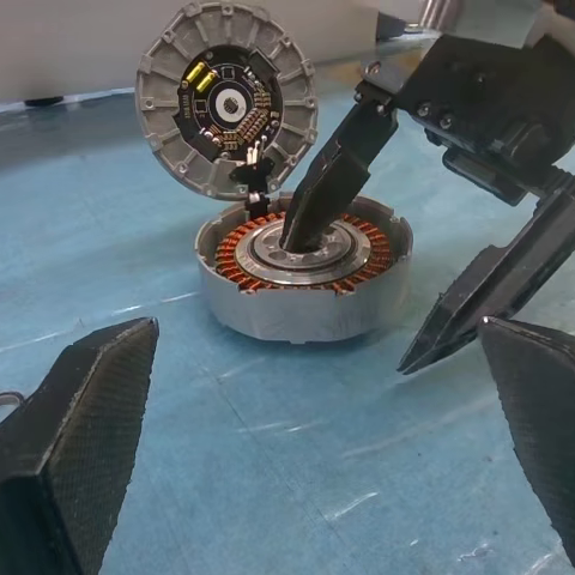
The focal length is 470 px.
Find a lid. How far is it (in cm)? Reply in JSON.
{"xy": [225, 84], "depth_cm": 22.7}
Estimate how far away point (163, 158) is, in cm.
21.7
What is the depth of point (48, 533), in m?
0.061
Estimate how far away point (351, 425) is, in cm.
16.0
